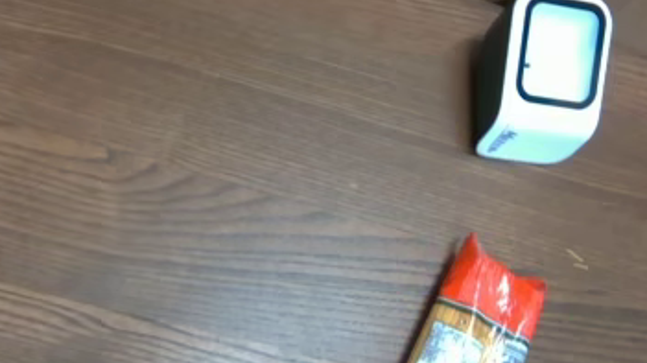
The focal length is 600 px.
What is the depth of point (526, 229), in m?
0.524
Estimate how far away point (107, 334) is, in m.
0.436
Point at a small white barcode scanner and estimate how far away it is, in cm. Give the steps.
Position in the image: (546, 41)
Endpoints: (477, 66), (603, 84)
Size in pixels = sqrt((603 - 477)**2 + (84 - 66)**2) = 127 px
Actual size ~ 10.2 cm
Distance = focal length * actual size / size in pixels = 600 * 10.2 / 127 = 48.2 cm
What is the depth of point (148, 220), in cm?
46.1
